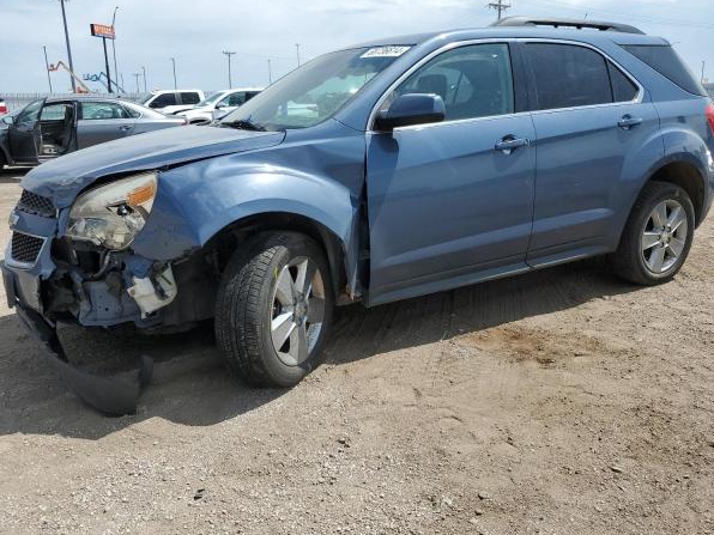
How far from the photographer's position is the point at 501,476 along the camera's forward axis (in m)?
2.67

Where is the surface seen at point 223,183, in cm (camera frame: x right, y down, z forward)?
(-63, -39, 311)

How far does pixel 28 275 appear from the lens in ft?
10.5

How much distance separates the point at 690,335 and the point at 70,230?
3571 millimetres

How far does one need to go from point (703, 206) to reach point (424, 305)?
2.38 metres

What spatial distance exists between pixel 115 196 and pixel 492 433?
6.65 feet

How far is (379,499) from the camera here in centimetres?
255

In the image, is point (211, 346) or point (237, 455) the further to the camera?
point (211, 346)

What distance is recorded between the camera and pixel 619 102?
450 centimetres

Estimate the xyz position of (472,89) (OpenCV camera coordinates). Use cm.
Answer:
(69, -107, 395)

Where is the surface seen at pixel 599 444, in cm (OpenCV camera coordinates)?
(106, 78, 288)

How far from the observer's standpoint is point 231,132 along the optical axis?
3696 mm

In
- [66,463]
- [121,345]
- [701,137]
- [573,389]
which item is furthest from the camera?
[701,137]

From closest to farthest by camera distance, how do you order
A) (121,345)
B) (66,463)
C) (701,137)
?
(66,463) → (121,345) → (701,137)

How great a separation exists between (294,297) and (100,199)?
1.04m

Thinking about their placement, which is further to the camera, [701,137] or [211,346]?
[701,137]

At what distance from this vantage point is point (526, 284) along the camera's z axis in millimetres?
5131

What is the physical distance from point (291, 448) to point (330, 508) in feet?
1.55

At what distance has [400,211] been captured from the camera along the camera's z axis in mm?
3593

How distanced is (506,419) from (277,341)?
3.85ft

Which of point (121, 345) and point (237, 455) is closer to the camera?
point (237, 455)

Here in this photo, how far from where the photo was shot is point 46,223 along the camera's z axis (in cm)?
320

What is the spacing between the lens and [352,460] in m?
2.81
